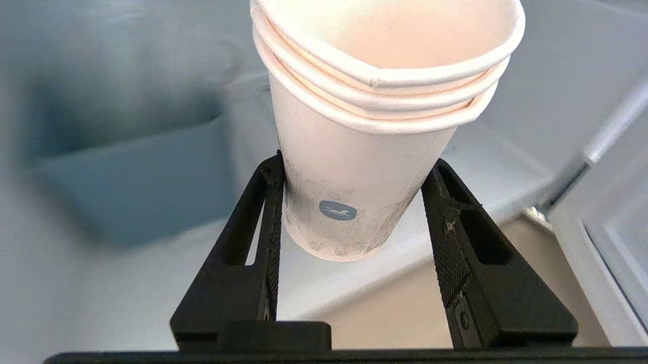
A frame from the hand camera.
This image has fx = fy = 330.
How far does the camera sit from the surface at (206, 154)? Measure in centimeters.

Roughly 16.1 centimeters.

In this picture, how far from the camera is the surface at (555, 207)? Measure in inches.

I'd say 9.1 inches.

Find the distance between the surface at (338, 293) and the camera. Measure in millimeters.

Around 194 millimeters.

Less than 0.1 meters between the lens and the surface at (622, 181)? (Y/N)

N

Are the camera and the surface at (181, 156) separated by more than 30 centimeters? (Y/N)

N

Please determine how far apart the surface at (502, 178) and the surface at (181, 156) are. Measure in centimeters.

Approximately 22.0 centimeters.

